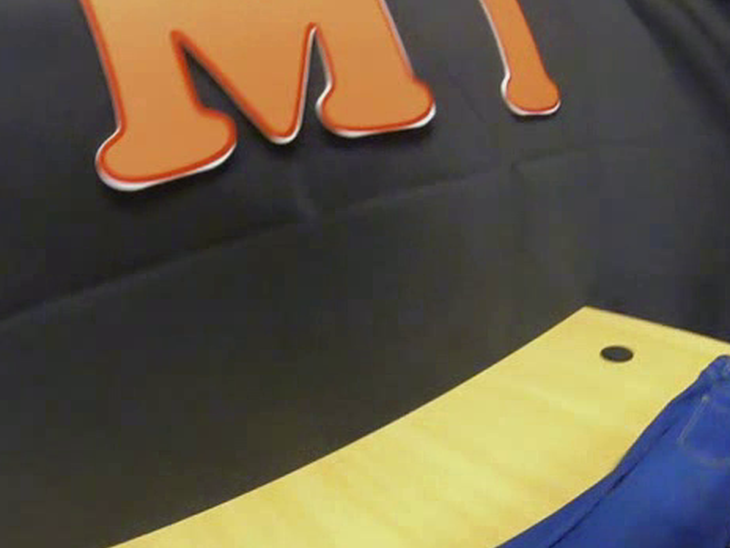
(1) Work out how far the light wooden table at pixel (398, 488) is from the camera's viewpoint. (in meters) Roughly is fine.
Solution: 0.57 m.
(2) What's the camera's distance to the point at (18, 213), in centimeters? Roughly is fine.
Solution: 35 cm.
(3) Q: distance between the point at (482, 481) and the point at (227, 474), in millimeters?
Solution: 318 mm.
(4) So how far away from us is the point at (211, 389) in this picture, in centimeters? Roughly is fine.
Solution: 50 cm.
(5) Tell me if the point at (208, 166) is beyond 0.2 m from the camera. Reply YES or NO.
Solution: YES.
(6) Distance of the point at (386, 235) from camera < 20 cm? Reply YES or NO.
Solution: NO.
